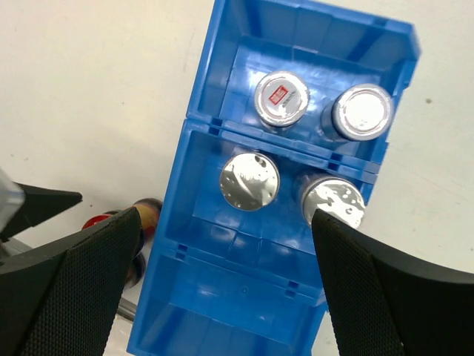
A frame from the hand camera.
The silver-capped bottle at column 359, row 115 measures 0.081 meters across.
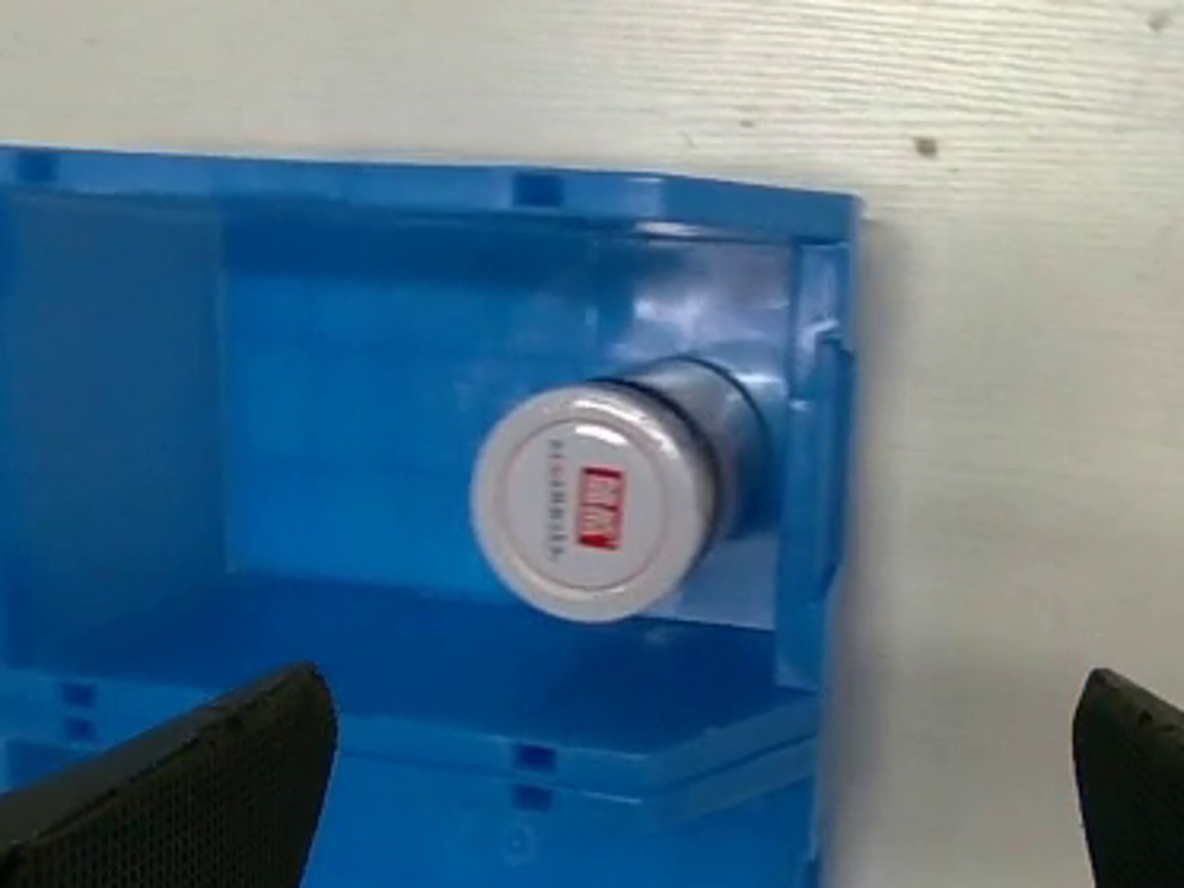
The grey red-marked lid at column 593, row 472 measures 0.064 meters across.
